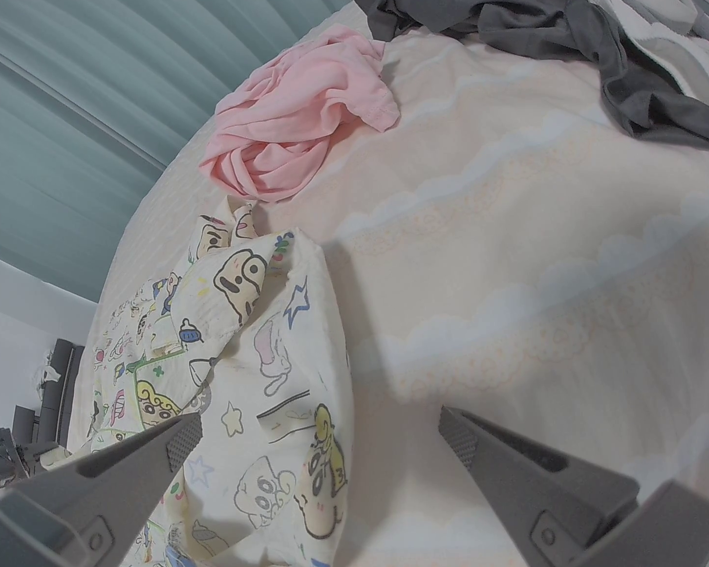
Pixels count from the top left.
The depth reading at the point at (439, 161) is 5.6 inches.
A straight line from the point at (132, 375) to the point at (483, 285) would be 8.9 inches long.
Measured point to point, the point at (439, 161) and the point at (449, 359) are 4.4 inches apart.
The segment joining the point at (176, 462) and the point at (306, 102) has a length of 9.1 inches.
